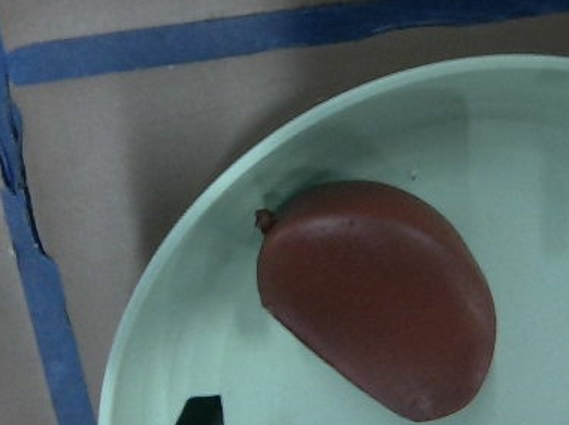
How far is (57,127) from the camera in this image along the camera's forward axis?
0.592 feet

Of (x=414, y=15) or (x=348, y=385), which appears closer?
(x=414, y=15)

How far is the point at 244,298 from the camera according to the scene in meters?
0.19

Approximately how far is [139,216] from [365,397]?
8.3 centimetres

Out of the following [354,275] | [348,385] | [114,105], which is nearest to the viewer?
[354,275]

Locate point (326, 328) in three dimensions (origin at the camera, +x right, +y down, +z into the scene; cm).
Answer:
(1.0, 2.7, 16.0)

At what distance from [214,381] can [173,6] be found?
101 millimetres

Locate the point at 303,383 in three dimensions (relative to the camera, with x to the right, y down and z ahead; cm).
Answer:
(0.6, 4.9, 20.1)

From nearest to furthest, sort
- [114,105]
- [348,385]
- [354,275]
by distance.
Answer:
[354,275] → [114,105] → [348,385]

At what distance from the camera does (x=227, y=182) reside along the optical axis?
0.16 meters

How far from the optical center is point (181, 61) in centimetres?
17.6

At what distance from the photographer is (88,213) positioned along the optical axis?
0.19 meters

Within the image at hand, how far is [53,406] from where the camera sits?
0.20 m

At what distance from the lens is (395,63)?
179 mm

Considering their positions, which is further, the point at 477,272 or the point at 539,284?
the point at 539,284

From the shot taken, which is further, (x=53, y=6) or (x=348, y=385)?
(x=348, y=385)

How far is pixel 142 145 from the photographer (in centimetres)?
18.3

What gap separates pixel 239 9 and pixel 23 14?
2.03 inches

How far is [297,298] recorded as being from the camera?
15.8 centimetres

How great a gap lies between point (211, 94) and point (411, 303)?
0.07 meters

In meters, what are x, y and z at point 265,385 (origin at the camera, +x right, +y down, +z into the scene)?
(-0.005, 0.049, 0.200)

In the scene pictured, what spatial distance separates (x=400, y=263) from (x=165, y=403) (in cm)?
7.8

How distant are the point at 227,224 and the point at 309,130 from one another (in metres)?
0.03
